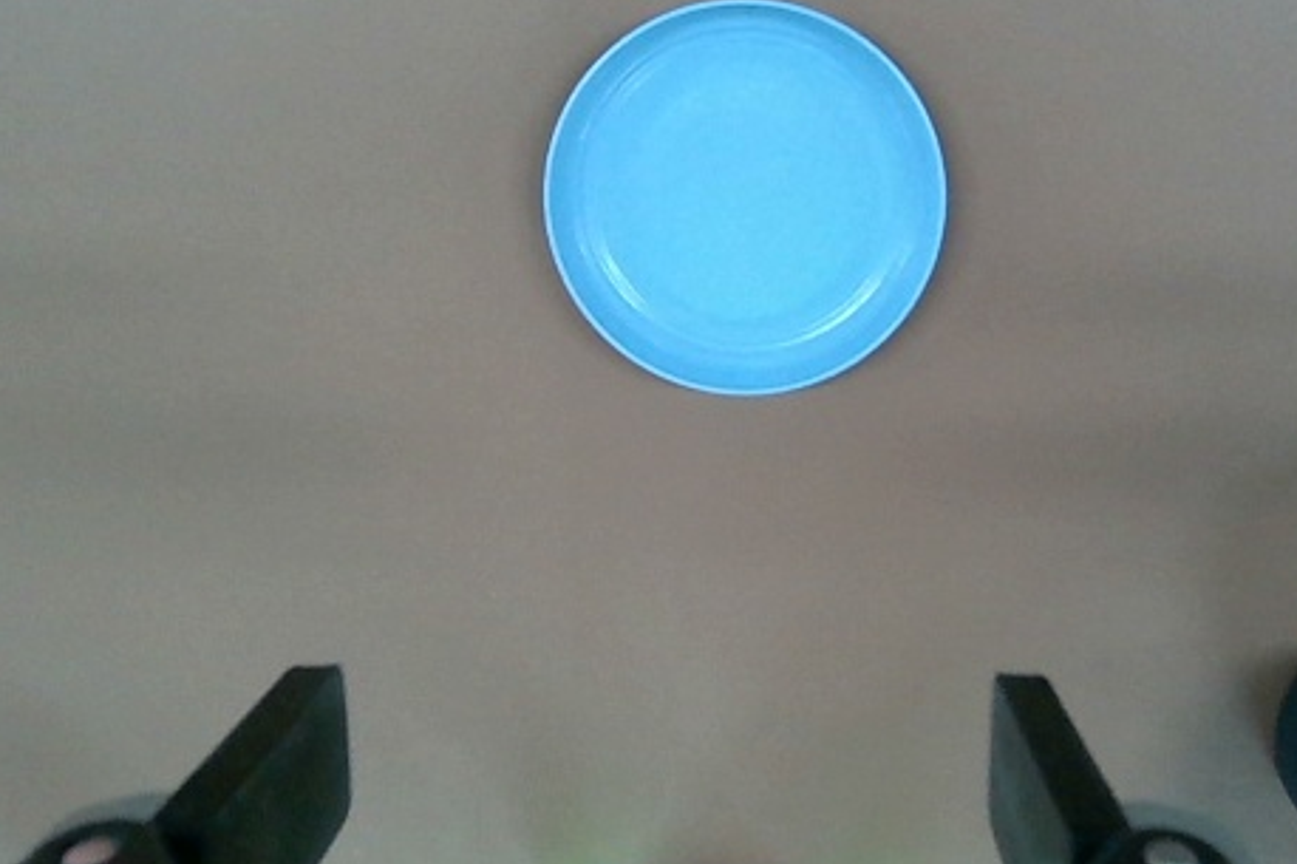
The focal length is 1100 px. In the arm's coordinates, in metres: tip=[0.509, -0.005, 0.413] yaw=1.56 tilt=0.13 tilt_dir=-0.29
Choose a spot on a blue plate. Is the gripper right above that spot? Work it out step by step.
Blue plate: at (749, 171)
Where the gripper would land: (751, 224)
Error right in the image ≈ -0.001 m
Error up in the image ≈ 0.027 m
Image right, in the arm's axes = (cos(yaw), sin(yaw)) = (cos(1.56), sin(1.56)) = (0.011, 1.000)
Image up, in the arm's axes = (-sin(yaw), cos(yaw)) = (-1.000, 0.011)
Move = error right × image right + error up × image up = -0.001 × (0.011, 1.000) + 0.027 × (-1.000, 0.011) = (-0.027, -0.001) m
New position = tip + move = (0.509, -0.005) + (-0.027, -0.001) = (0.482, -0.006) m
Length of the move = √((-0.027)² + (-0.001)²) = 0.027 m
Lined up (within 0.02 m)? 0.027 ≥ 0.02, so no
